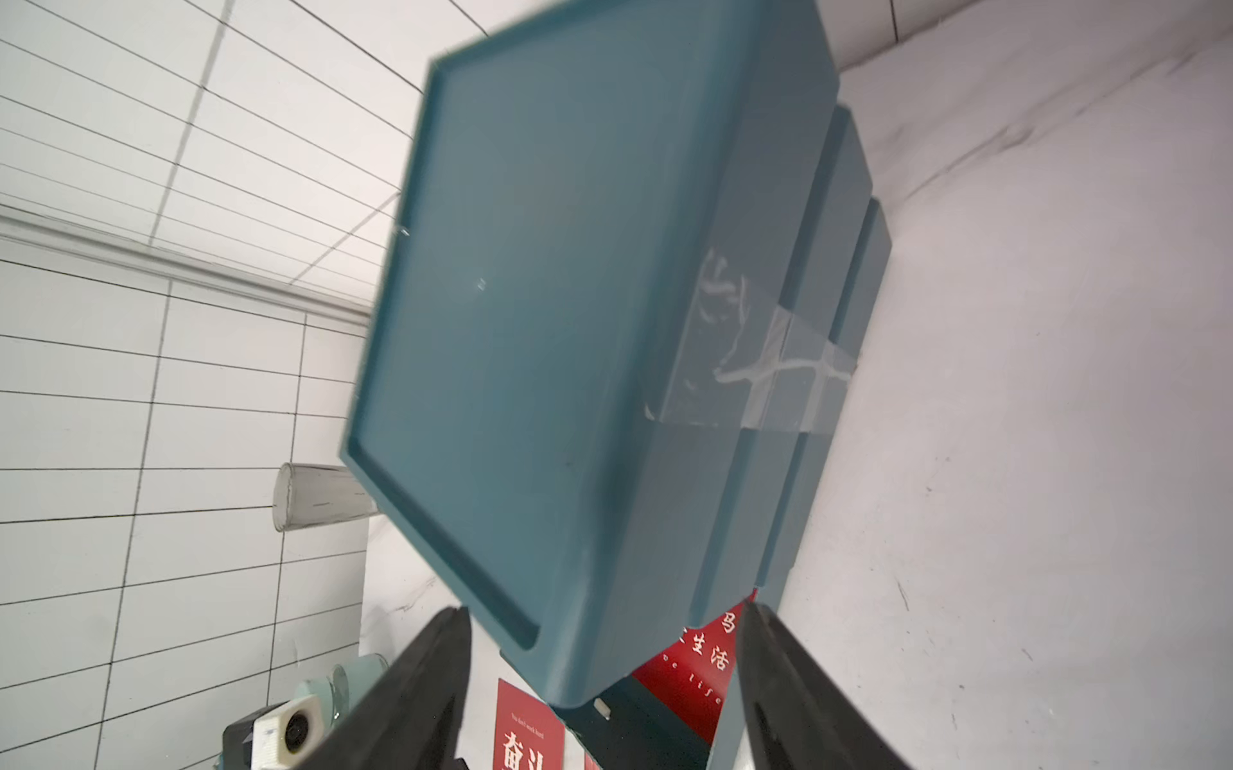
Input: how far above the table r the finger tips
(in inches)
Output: 9.4 in.
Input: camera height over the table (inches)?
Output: 12.5 in.
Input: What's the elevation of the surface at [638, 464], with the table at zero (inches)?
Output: 8.5 in.
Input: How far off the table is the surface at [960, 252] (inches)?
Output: 0.0 in.
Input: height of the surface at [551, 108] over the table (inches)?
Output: 8.8 in.
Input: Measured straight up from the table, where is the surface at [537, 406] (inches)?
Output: 8.7 in.
